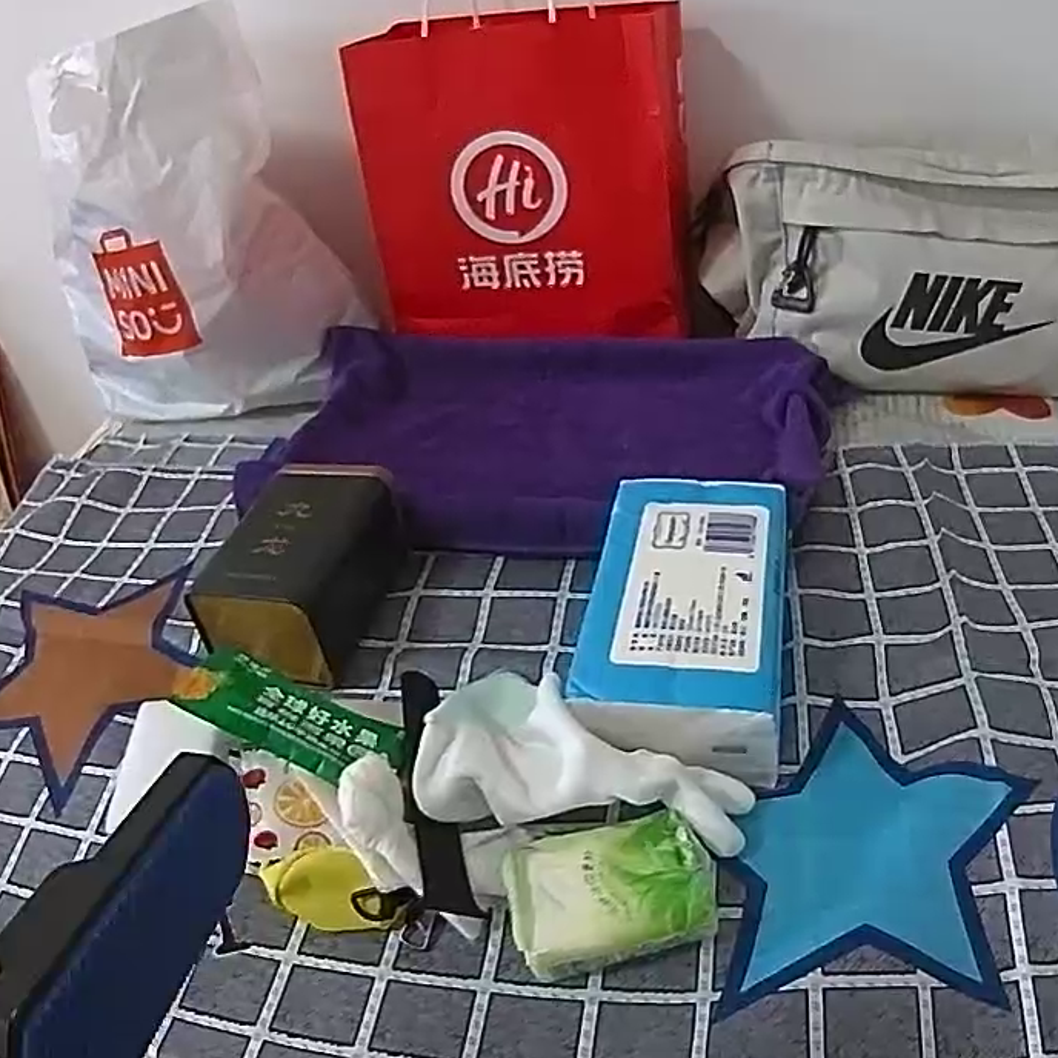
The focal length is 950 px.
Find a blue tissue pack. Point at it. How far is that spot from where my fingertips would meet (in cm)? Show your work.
Where the fingertips would meet: pixel (659, 753), depth ≈ 12.9 cm
Blue tissue pack: pixel (678, 655), depth ≈ 40.1 cm
Ahead = object depth − fingertip depth = 40.1 − 12.9 = 27.2 cm
Right of the fingertips ≈ 1.1 cm
Down from the fingertips ≈ 3.3 cm
Distance = √(ahead² + right² + down²) = √(27.2² + 1.1² + 3.3²) = 27.4 cm
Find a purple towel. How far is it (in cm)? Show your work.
Position in the image: (508, 448)
Opposite edges: (292, 436), (824, 452)
Size in the image = √((824 − 292)² + (452 − 436)²) = 532 px
Actual size ≈ 35.2 cm
Depth = focal length × actual size ÷ size in the image = 950 × 35.2 ÷ 532 = 62.9 cm
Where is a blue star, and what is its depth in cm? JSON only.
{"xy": [849, 857], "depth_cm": 36.9}
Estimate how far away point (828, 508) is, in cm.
57.5
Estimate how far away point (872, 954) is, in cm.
32.8
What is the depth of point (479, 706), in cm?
42.0
